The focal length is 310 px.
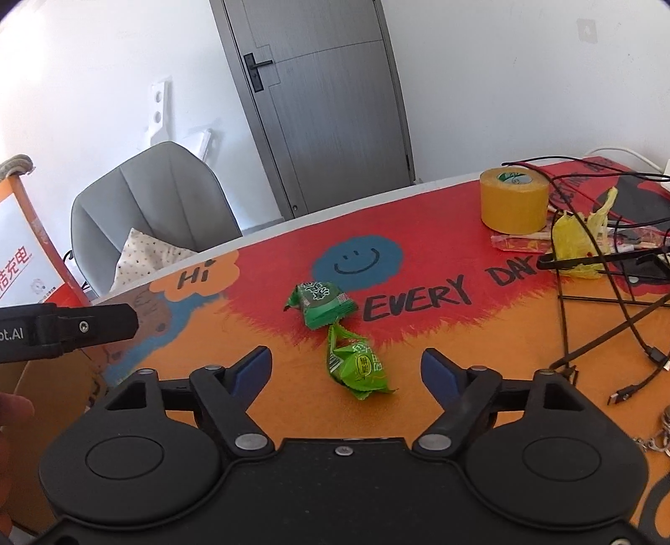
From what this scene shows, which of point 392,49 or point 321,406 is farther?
point 392,49

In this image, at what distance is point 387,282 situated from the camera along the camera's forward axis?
11.30 inches

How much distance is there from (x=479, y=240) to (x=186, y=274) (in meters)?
0.371

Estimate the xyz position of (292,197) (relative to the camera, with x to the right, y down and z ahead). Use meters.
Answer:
(-0.311, -0.478, 1.852)

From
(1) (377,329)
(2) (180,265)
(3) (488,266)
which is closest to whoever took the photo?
(1) (377,329)

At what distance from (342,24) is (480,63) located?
0.968 m

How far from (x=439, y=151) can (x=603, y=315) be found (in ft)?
4.494

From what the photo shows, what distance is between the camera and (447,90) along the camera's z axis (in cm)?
105.5

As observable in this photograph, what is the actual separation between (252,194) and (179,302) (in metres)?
1.578

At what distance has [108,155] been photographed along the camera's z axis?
4.625 feet

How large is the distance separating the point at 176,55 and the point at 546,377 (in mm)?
1922

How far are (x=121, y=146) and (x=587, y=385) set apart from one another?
6.995 ft

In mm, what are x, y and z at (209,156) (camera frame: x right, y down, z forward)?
(-777, -690, 1595)

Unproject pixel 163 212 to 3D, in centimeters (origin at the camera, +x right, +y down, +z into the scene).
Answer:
(-51.1, -18.0, 77.2)

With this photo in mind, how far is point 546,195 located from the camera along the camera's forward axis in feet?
0.867

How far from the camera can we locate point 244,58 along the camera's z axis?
130.7 centimetres

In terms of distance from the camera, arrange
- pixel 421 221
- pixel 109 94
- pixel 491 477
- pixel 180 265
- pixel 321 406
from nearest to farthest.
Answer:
pixel 491 477 → pixel 321 406 → pixel 421 221 → pixel 180 265 → pixel 109 94

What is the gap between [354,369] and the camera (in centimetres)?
18.7

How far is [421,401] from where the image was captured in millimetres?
189

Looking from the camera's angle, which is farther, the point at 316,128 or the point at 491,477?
the point at 316,128

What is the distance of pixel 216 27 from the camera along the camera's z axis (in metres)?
1.158

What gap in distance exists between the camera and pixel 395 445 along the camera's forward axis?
57 millimetres

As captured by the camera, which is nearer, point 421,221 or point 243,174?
point 421,221
